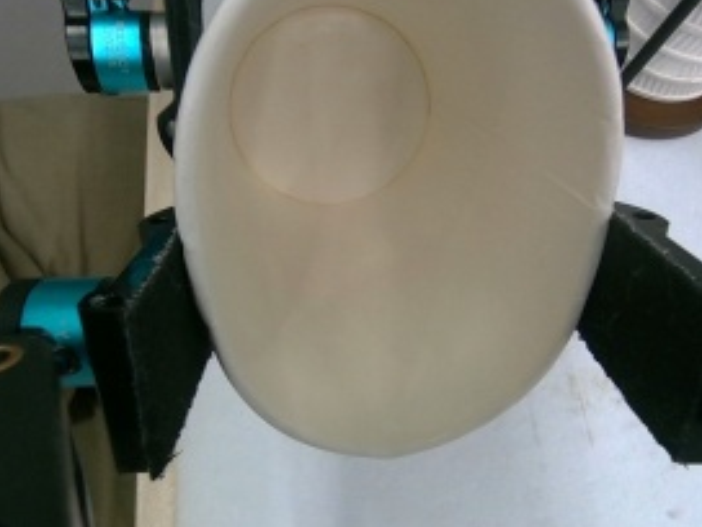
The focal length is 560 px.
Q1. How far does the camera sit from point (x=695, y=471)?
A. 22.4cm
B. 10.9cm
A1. A. 22.4cm

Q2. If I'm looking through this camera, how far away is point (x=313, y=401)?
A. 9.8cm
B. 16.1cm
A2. A. 9.8cm

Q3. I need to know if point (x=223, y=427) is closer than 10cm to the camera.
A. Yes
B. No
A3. B. No

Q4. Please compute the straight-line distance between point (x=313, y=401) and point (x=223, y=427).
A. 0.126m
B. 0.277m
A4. A. 0.126m

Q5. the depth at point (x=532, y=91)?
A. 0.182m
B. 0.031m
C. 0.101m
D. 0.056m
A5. C. 0.101m

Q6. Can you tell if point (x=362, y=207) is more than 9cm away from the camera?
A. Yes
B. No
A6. A. Yes

